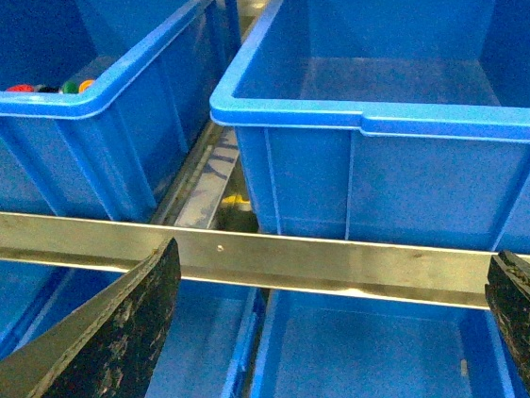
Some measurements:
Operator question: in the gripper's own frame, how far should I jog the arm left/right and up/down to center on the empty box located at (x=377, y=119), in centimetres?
right: 4.2 cm and down: 2.3 cm

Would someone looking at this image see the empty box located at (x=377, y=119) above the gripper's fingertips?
yes

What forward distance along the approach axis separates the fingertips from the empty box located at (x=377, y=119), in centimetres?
~16.1 cm

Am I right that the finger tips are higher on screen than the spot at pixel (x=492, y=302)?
yes

